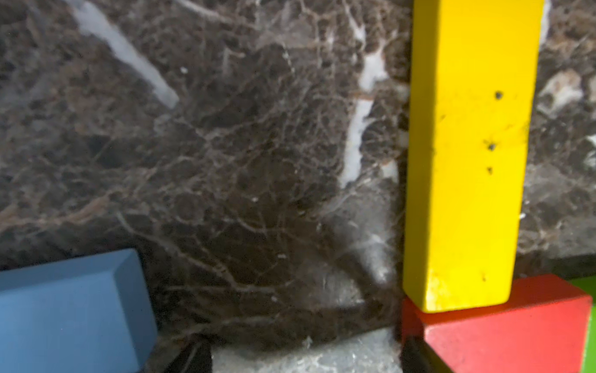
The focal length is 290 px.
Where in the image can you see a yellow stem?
(469, 136)

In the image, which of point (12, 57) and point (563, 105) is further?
point (563, 105)

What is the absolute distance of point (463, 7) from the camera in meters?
0.071

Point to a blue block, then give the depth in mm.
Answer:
(15,334), 73 mm

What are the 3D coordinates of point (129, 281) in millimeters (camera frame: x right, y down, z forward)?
(-45, 24, 79)

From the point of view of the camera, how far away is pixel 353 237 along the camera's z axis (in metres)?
0.095

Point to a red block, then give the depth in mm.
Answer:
(504, 334), 92 mm

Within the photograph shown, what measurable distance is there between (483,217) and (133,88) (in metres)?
0.102

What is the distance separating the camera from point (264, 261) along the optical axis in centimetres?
9.2

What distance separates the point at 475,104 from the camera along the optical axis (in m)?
0.076

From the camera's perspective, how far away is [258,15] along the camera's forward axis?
7.8cm

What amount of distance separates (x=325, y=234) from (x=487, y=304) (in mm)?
54

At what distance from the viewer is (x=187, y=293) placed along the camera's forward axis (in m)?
0.091

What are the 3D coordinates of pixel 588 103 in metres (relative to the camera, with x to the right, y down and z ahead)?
(0.099, -0.026, 0.097)

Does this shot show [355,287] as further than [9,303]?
Yes

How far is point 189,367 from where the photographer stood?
0.267 feet

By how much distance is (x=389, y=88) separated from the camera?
0.285 feet

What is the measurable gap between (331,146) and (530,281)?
0.088 m

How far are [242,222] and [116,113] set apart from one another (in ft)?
0.143
